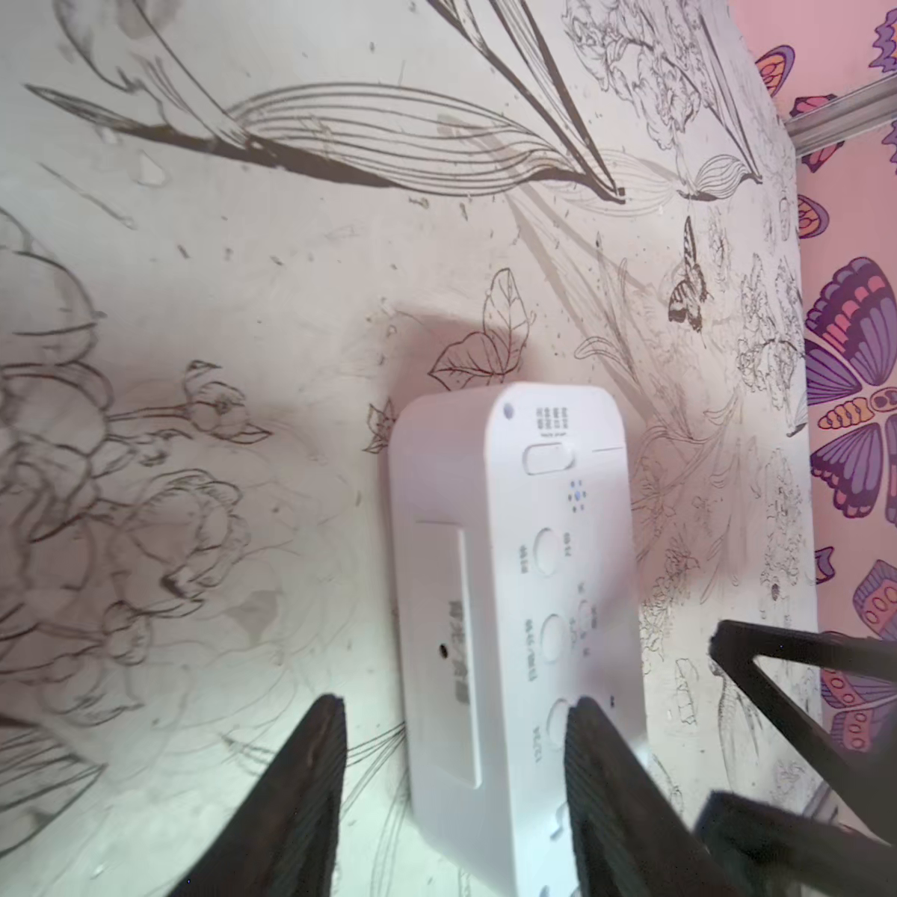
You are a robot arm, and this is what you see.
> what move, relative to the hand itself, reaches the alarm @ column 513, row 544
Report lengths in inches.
1 in right / 0 in up / 2 in forward
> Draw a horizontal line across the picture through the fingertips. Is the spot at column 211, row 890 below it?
yes
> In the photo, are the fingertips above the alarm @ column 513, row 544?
no
